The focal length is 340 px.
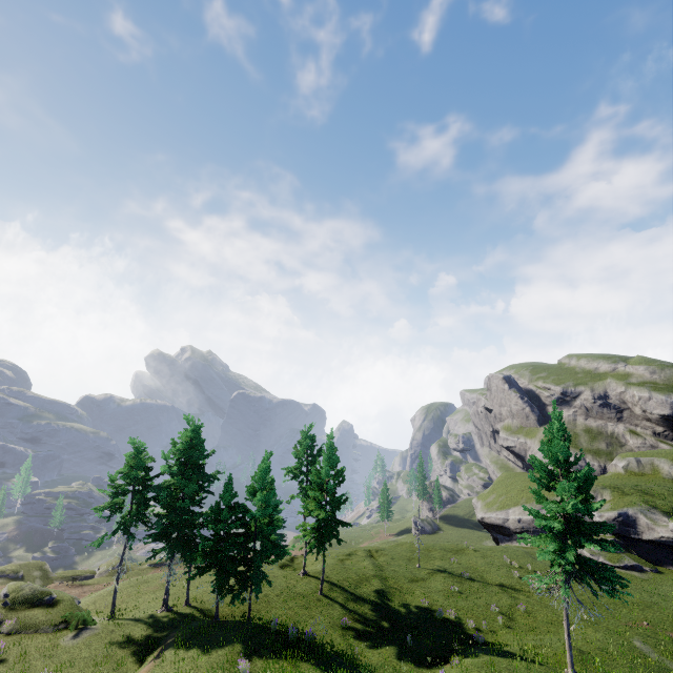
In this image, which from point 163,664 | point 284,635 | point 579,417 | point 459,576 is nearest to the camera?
point 163,664

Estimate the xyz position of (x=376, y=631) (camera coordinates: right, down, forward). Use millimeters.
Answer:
(2976, 21681, 24734)

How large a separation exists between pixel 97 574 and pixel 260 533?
47.7 meters

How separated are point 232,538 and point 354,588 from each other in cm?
1351

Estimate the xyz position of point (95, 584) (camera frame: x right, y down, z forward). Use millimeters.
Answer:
(-34761, 35670, 48469)

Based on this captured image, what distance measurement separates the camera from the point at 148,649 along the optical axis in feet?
66.2

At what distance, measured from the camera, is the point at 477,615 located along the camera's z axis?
26891 millimetres

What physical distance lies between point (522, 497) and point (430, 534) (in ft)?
84.3

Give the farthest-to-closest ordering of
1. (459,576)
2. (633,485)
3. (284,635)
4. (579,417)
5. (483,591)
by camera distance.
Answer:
(579,417), (633,485), (459,576), (483,591), (284,635)

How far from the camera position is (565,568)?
20.3m

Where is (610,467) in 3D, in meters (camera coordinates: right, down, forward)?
(42.15, 20.15, 51.78)

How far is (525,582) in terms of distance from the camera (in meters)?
32.2

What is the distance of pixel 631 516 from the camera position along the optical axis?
39875 mm

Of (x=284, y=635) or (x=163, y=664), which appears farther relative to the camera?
(x=284, y=635)

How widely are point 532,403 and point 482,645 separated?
2358 inches

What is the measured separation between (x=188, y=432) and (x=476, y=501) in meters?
51.0

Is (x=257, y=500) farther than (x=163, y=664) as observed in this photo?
Yes

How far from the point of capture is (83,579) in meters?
49.8

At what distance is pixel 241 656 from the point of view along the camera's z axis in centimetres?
1727

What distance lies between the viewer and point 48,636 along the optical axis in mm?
20891

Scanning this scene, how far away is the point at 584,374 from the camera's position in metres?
70.1

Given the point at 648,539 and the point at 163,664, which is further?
the point at 648,539

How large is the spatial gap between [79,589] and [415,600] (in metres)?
47.1
